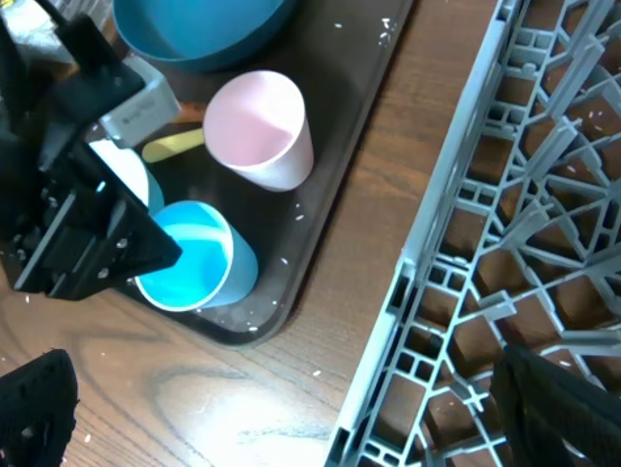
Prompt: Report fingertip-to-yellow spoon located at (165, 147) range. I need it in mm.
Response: 357

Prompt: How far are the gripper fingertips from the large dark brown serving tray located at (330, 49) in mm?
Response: 367

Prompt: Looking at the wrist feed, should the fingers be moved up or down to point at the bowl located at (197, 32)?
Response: up

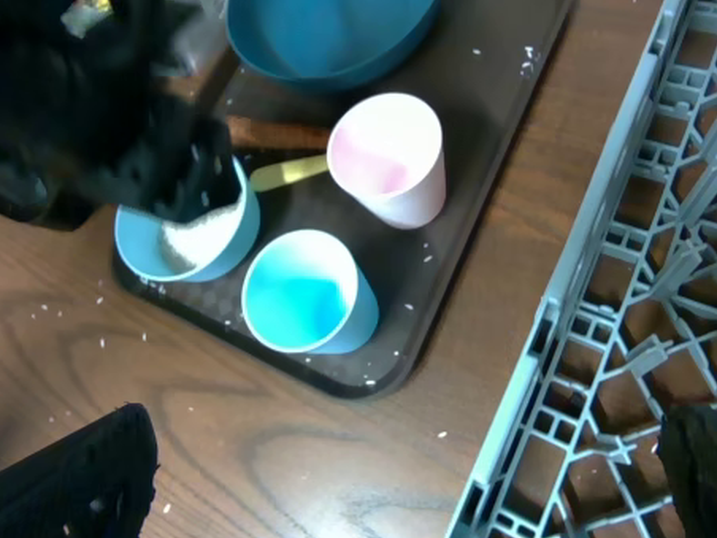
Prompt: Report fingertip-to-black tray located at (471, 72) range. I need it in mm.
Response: 396

